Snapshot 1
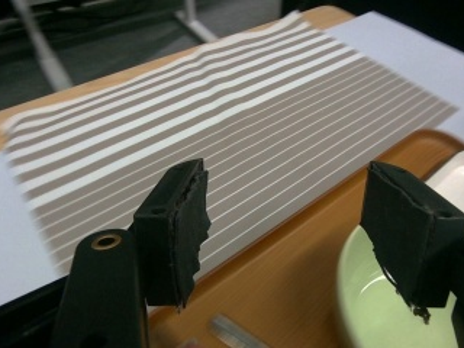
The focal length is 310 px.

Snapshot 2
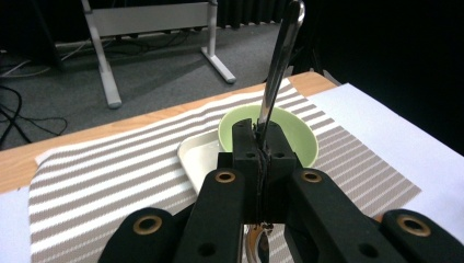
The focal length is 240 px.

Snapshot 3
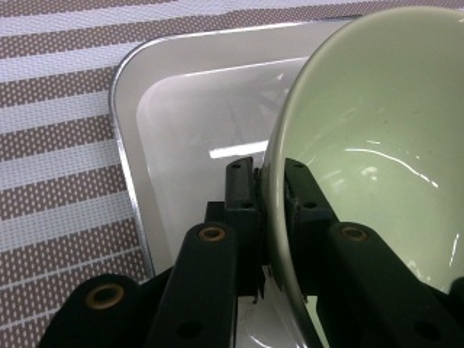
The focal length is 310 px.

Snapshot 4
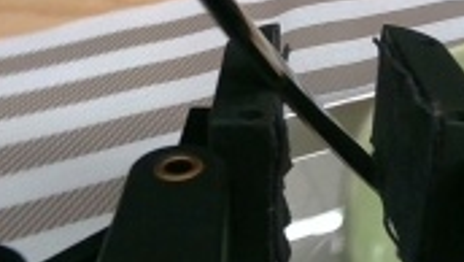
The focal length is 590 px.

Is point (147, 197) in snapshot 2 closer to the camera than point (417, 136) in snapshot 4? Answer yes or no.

no

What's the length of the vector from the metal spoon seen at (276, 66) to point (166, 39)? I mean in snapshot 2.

2084 mm

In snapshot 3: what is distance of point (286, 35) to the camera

154 mm

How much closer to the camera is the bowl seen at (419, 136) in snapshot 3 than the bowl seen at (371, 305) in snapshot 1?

85 mm

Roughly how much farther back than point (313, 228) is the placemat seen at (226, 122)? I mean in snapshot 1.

87 mm

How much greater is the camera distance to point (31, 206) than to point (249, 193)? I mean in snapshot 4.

115 mm

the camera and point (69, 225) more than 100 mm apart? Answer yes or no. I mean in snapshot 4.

yes

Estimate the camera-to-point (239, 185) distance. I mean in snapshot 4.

78 mm

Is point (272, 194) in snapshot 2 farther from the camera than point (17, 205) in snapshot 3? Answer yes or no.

no

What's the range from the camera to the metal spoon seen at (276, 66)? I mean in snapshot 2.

83 mm

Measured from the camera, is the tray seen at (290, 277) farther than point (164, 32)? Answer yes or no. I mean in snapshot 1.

no

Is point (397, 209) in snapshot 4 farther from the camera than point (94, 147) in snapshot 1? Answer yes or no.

no

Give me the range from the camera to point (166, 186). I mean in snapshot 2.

294 mm

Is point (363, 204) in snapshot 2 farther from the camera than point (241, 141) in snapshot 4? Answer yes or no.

yes

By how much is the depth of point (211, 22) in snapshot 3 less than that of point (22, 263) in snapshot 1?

85 mm

